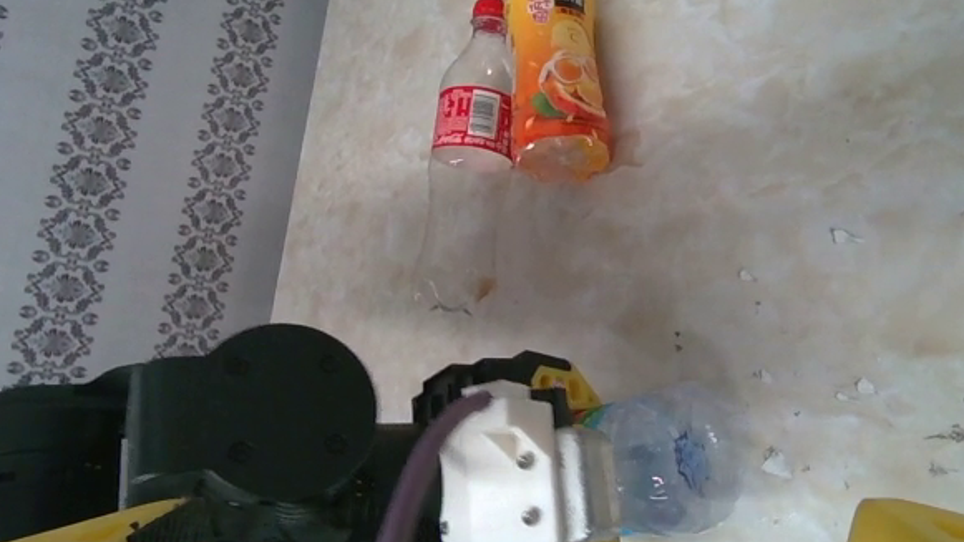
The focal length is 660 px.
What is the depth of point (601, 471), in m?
0.241
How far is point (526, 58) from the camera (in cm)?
41.4
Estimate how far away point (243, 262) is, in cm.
82.6
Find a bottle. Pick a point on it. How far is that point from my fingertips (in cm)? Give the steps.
Where the fingertips would meet: pixel (530, 531), depth ≈ 9.3 cm
Bottle: pixel (674, 464), depth ≈ 30.7 cm
Forward = object depth - fingertip depth = 30.7 - 9.3 = 21.4 cm
Right of the fingertips ≈ 6.9 cm
Down from the fingertips ≈ 4.9 cm
Distance = √(forward² + right² + down²) = √(21.4² + 6.9² + 4.9²) = 23.0 cm
